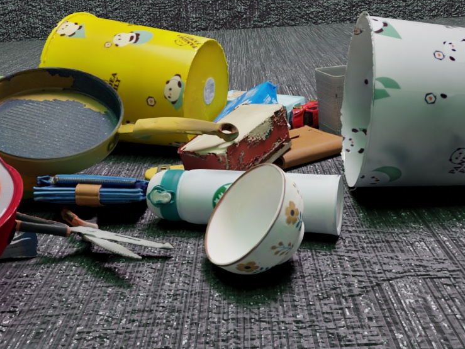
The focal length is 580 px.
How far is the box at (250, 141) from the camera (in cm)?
81.1
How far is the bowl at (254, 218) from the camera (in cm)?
57.5
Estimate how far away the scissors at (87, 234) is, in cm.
63.4
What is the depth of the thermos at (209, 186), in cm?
66.3
